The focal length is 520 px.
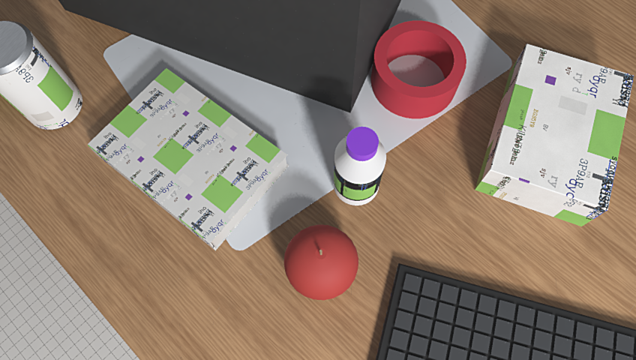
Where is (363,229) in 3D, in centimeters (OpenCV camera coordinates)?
(4.9, 5.4, 56.4)

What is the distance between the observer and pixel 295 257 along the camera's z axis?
0.492 metres

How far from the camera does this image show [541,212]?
567 millimetres

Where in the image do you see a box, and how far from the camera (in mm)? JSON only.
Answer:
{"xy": [557, 136], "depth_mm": 539}

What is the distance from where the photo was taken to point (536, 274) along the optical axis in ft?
1.784

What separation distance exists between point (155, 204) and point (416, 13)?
0.401 m

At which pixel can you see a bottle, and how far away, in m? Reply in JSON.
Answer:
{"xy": [358, 166], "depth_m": 0.493}

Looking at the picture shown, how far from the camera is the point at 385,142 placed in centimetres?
60.2

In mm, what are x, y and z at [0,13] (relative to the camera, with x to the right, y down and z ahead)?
(-415, -218, 680)

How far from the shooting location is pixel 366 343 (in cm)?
52.1

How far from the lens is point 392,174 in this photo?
588 mm

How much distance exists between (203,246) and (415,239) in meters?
0.229

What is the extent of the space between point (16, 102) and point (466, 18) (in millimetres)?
537

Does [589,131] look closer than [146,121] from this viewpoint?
Yes

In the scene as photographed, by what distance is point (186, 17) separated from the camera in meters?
0.574

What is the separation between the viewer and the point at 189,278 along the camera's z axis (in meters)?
0.547

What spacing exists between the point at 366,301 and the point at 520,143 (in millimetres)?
228

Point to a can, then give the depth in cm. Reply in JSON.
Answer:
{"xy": [35, 79], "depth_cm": 53.5}
